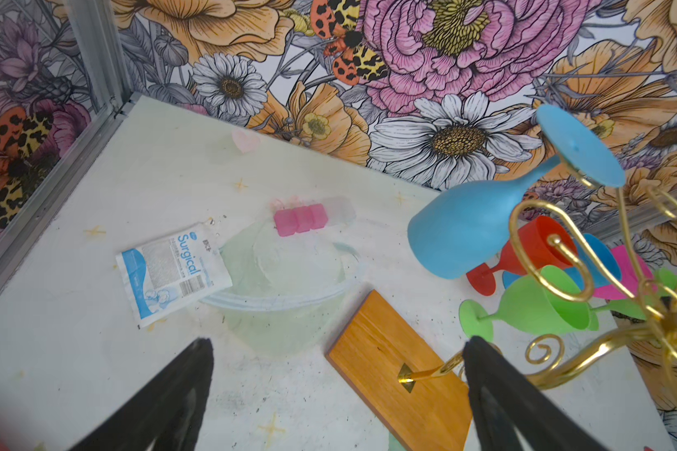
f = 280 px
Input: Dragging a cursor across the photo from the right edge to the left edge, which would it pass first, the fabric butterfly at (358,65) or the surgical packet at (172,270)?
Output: The fabric butterfly
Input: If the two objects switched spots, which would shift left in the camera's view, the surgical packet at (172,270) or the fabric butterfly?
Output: The fabric butterfly
